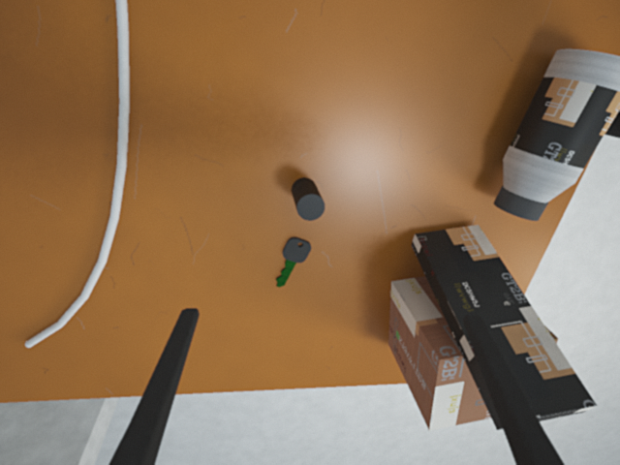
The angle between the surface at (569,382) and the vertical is 21°.
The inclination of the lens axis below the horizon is 61°.
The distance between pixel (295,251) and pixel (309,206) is 0.055 metres.
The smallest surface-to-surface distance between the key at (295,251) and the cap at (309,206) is 0.028 metres.
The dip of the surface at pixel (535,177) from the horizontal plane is 47°.
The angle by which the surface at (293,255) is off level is 1°.
